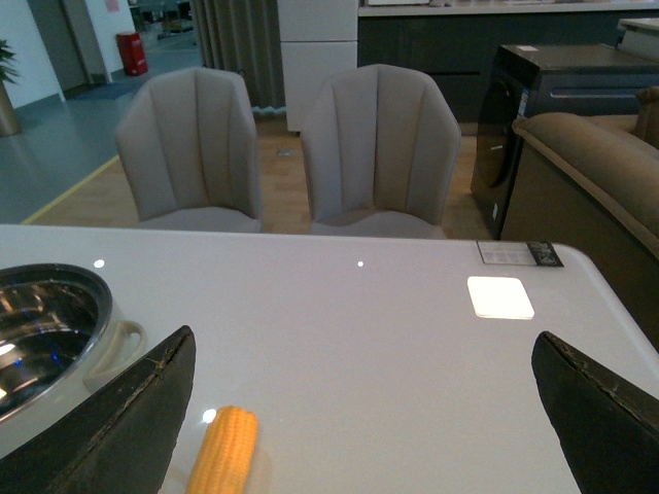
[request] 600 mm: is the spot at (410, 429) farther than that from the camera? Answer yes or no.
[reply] No
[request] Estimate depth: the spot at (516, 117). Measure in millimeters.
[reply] 1786
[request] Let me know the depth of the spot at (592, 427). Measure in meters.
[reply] 0.080
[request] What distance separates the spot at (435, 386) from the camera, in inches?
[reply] 20.0
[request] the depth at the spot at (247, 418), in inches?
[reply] 16.1
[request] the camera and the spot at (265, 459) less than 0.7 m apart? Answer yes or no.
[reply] Yes
